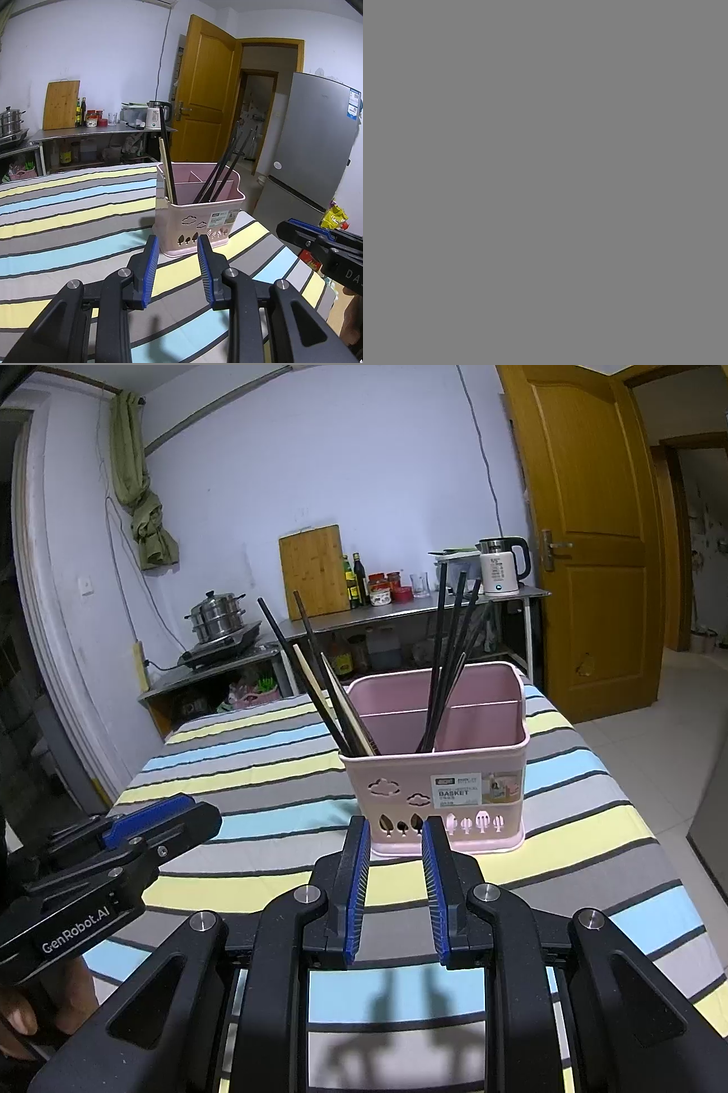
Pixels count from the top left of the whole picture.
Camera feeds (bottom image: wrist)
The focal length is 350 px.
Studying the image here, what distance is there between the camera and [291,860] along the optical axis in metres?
0.328

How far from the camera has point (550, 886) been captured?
0.226 meters

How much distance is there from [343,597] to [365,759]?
1.471 metres

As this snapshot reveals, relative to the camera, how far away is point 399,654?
5.433 ft

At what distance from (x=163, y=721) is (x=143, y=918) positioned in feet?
4.758

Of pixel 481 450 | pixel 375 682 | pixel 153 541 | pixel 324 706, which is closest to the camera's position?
pixel 324 706

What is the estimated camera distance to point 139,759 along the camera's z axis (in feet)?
4.385

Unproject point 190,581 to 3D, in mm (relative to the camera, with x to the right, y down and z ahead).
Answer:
(-958, -807, 1596)

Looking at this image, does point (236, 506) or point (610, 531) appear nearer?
point (610, 531)

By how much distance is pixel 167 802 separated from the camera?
16.9 cm

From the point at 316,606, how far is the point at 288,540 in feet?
1.245

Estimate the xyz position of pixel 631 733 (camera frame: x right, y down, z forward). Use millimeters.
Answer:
(1366, 12, 1377)

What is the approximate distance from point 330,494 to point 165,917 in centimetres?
176.5

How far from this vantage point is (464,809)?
265 millimetres

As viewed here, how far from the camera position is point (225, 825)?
15.76 inches

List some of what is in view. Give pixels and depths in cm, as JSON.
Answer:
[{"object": "wooden door", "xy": [592, 533], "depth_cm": 111.5}, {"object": "kettle", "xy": [503, 567], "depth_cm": 114.7}, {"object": "pink utensil basket", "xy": [441, 791], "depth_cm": 26.0}, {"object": "cutting board", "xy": [309, 570], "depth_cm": 155.0}, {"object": "striped tablecloth", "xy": [262, 769], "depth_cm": 49.8}]

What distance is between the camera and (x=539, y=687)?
1.536 metres

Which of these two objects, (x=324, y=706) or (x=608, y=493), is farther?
(x=608, y=493)
